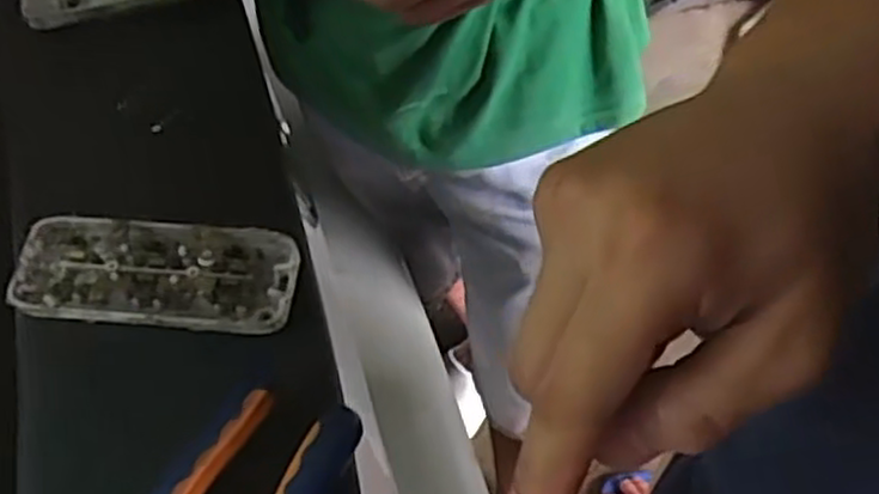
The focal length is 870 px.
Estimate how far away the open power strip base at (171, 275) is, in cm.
35.2
